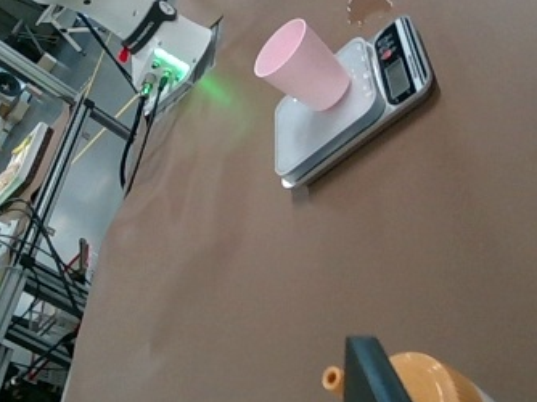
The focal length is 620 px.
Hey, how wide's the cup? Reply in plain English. The physical width of the cup comes out to 6.5 cm.
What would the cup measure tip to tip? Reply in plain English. Tip to tip, the cup measures about 10.2 cm.
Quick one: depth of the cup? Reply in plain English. The z-distance from the camera to the cup is 63.1 cm.
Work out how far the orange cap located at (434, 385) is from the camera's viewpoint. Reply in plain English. Relative to the camera, the orange cap located at (434, 385) sits at a depth of 24.1 cm.
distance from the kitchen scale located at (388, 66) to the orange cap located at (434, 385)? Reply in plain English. The Euclidean distance from the kitchen scale located at (388, 66) to the orange cap located at (434, 385) measures 46.4 cm.
